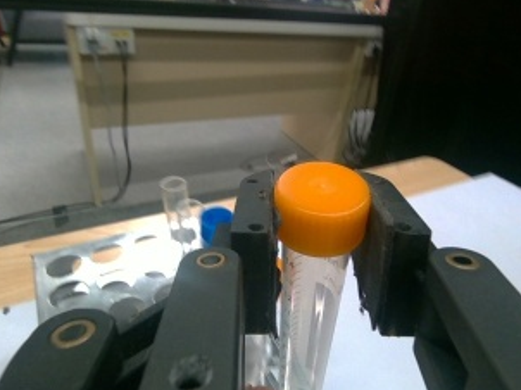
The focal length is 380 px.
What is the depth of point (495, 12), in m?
1.12
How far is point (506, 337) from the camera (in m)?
0.05
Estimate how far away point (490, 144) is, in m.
1.20
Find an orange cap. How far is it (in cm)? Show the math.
Location: (321, 190)
Opposite edges: (278, 209), (368, 209)
Size in the image = 368 - 278 = 90 px
Real size ~ 2.2 cm
Depth = focal length * real size / size in the image = 380 * 2.2 / 90 = 9.3 cm
